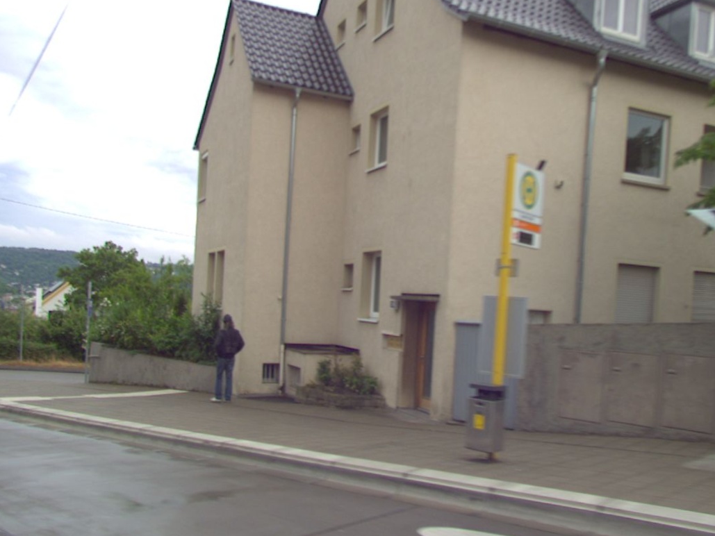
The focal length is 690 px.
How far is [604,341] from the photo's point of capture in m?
10.0

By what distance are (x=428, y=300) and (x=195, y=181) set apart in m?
11.7

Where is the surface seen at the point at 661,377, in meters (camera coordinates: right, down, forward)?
(4.22, 1.48, 9.50)

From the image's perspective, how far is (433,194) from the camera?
41.4 feet

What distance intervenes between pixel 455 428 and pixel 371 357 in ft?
12.7

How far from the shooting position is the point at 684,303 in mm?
14246

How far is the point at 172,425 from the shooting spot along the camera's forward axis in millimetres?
10708

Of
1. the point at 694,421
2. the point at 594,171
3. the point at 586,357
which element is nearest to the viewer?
the point at 694,421

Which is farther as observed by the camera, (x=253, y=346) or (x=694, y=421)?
(x=253, y=346)

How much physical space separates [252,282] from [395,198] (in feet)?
13.0

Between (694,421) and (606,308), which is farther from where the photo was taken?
(606,308)

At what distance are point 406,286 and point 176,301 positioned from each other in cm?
938

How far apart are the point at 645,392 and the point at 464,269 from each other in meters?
3.72

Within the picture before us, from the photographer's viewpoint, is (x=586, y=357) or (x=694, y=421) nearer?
(x=694, y=421)

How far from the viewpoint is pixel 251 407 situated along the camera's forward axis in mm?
14003

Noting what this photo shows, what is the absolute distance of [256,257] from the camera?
15.9 m

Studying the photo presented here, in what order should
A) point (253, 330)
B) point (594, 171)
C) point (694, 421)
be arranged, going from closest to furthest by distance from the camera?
point (694, 421) < point (594, 171) < point (253, 330)

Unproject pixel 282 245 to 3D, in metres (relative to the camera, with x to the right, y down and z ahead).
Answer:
(-1.73, -0.50, 16.10)

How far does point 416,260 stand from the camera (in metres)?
13.1

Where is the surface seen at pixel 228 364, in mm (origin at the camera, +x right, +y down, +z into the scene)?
(-2730, 1982, 14619)

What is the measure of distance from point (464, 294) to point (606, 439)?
3541 millimetres

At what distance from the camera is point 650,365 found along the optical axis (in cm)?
962

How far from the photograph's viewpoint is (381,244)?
1456 centimetres
